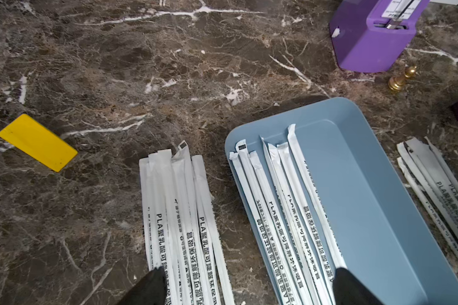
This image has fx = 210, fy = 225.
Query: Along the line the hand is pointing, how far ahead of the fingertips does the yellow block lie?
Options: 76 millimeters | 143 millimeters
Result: 143 millimeters
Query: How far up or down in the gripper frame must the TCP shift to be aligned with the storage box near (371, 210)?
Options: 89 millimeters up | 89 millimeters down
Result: 89 millimeters down
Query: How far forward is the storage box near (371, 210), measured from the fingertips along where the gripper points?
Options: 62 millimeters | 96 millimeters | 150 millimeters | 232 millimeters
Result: 150 millimeters
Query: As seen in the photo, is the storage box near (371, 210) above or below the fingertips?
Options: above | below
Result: above
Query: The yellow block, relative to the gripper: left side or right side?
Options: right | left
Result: left
